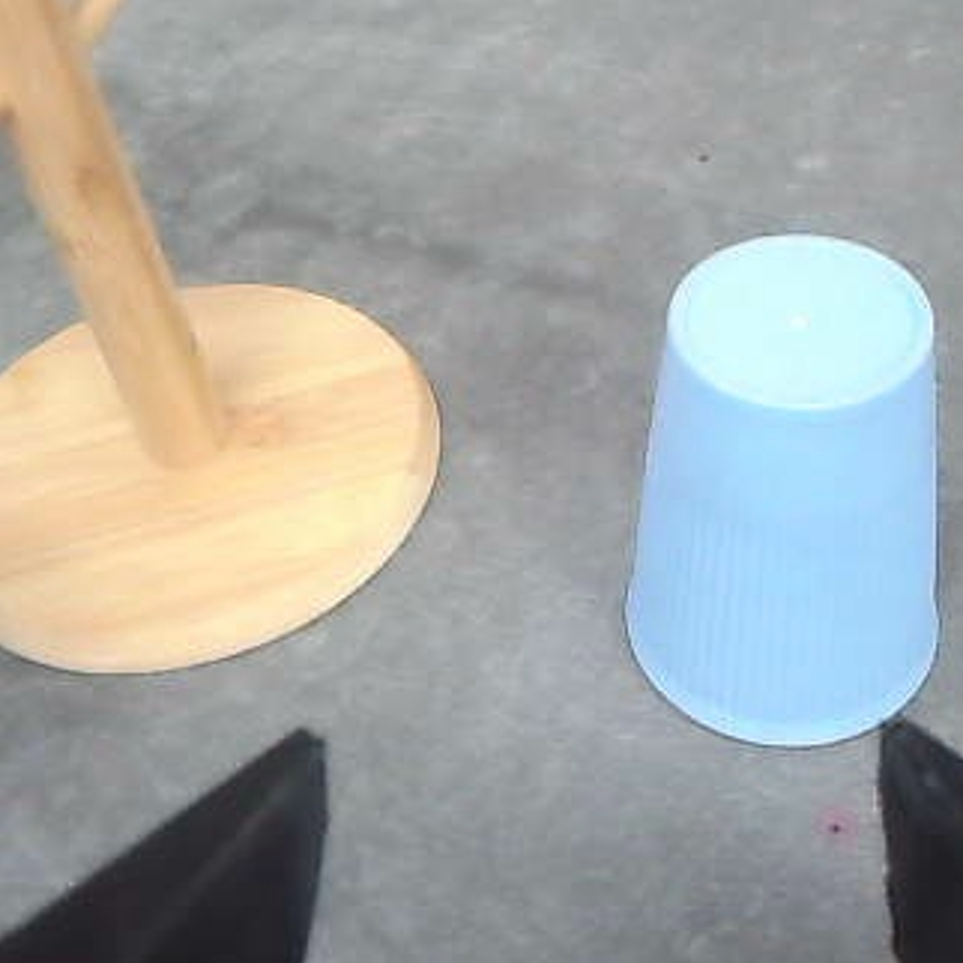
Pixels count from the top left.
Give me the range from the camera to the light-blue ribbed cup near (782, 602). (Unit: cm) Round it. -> I'd estimate 31cm.
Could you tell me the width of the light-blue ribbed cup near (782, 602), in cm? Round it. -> Maybe 7cm.
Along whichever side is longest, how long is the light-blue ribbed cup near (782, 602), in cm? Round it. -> Roughly 12cm at its longest.
